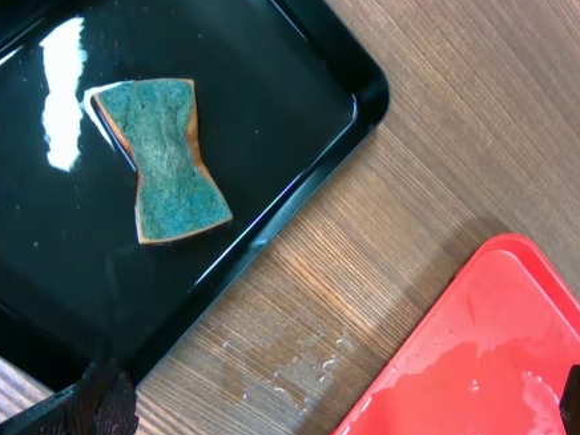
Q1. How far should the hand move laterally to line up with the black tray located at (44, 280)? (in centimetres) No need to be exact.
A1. Left 18 cm

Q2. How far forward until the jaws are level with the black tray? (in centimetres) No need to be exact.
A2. Approximately 14 cm

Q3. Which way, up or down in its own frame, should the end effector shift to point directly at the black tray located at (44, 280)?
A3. Down

